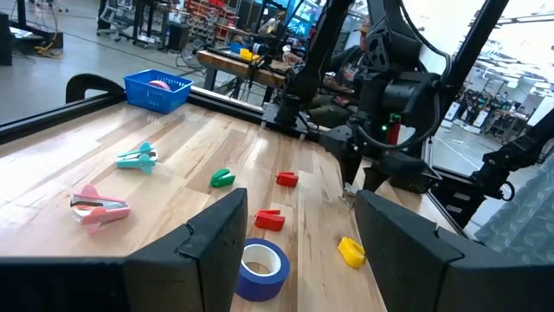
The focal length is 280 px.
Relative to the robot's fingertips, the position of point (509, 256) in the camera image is lower.
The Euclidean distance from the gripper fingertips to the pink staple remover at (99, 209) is 28.6 cm.
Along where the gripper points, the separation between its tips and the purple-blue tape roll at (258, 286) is 11.8 cm.
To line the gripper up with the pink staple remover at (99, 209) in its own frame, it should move 20.7 cm to the left and 10.0 cm down.
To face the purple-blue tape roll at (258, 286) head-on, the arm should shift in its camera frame down.
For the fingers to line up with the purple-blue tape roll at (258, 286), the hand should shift 3.1 cm to the left.
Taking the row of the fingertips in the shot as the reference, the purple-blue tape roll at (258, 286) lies below it.
